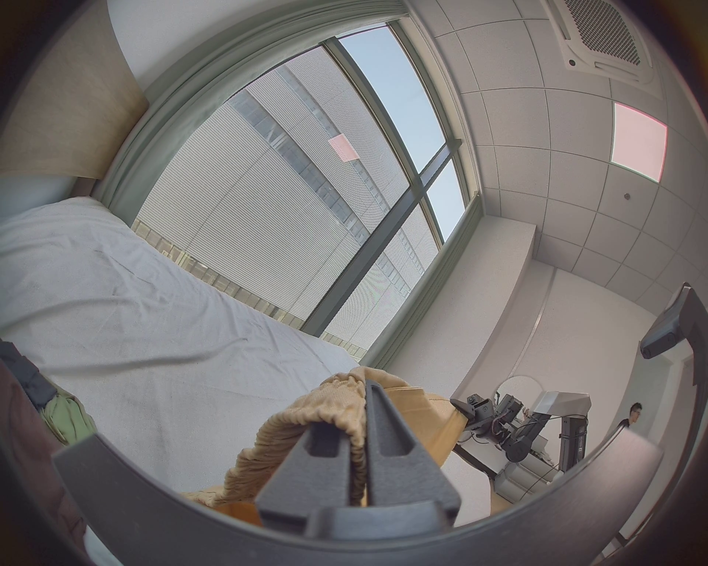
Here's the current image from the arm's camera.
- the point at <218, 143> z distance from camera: 72.5 cm
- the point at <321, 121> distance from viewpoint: 100.7 cm
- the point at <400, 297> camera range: 203.8 cm
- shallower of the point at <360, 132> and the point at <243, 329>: The point at <243, 329>
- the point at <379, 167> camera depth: 140.2 cm
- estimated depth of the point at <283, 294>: 129.4 cm
